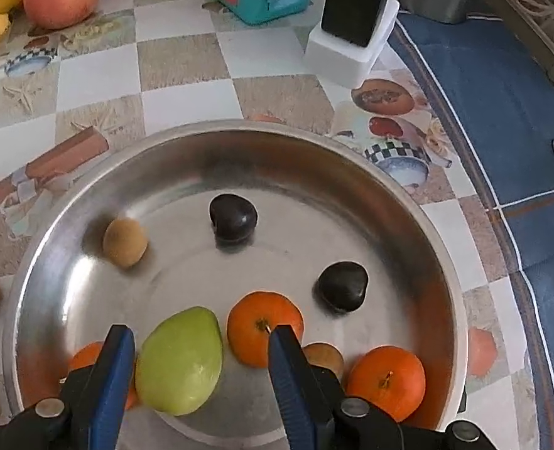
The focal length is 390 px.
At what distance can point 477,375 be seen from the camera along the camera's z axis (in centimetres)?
20.3

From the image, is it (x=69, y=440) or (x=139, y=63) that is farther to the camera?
(x=139, y=63)

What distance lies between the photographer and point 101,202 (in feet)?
0.65

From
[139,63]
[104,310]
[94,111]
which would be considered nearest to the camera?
[104,310]

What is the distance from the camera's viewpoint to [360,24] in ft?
0.80

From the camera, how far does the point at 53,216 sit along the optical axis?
0.18 meters

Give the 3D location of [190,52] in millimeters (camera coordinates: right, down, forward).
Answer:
(-64, -138, 280)

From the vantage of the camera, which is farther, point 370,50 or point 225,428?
point 370,50

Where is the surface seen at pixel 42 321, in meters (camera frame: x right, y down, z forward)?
(-0.120, 0.051, 0.169)

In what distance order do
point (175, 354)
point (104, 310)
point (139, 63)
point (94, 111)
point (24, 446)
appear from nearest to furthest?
point (24, 446) < point (175, 354) < point (104, 310) < point (94, 111) < point (139, 63)

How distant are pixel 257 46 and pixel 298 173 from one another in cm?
13.4

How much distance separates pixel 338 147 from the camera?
0.710 feet

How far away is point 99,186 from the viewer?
7.61 inches

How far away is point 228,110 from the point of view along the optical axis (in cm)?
25.7

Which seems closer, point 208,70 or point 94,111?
point 94,111

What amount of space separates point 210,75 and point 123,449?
0.26 metres

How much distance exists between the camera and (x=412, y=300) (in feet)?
0.68

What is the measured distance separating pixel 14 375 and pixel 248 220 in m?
0.15

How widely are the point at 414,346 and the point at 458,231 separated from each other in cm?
8.9

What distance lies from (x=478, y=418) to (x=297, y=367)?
178 millimetres

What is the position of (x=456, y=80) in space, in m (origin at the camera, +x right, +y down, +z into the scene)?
(0.168, -0.129, 0.307)

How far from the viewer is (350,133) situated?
26.2cm

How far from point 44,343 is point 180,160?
5.03 inches
